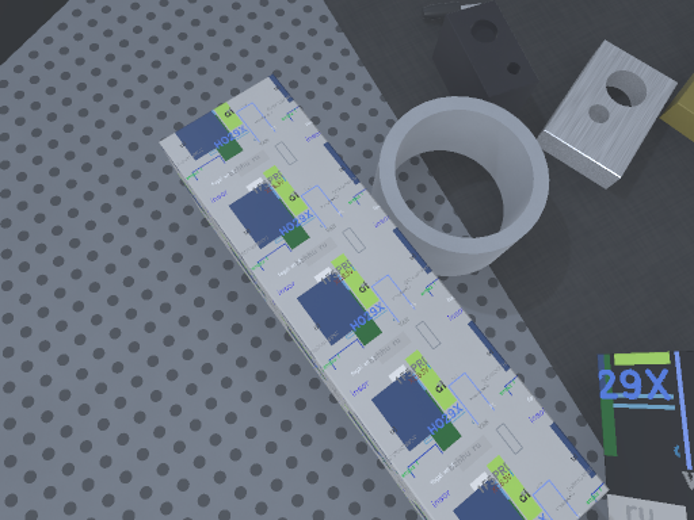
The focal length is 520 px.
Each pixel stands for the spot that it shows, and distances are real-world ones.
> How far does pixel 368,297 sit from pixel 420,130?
approx. 5.0 inches
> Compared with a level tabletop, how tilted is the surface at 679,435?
approx. 53°
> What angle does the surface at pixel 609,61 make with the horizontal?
approx. 0°
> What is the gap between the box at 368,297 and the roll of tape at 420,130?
approx. 0.6 inches
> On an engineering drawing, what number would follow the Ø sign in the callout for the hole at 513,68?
approx. 0.3 inches
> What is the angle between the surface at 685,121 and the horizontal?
approx. 90°
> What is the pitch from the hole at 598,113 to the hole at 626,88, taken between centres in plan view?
approx. 1.1 inches
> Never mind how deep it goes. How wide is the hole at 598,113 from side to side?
approx. 0.5 inches
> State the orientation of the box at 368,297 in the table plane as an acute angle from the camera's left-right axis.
approx. 53°
